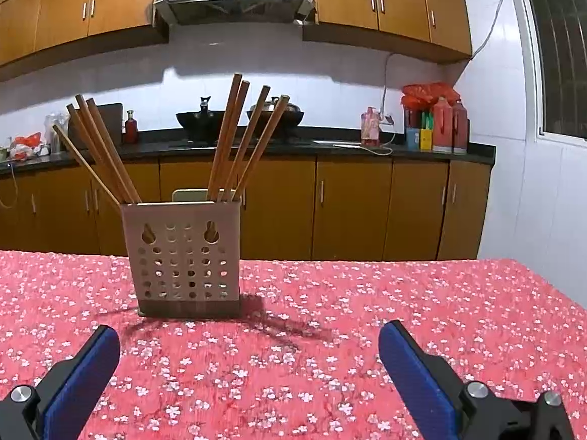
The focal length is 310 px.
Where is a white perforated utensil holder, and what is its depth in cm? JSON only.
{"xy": [181, 246], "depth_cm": 33.4}
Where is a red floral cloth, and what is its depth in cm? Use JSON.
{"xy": [265, 435], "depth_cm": 20.6}
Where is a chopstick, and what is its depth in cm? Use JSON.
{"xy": [282, 102], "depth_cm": 26.1}
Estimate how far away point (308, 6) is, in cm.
140.9
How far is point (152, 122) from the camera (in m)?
1.883
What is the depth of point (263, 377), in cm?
27.2
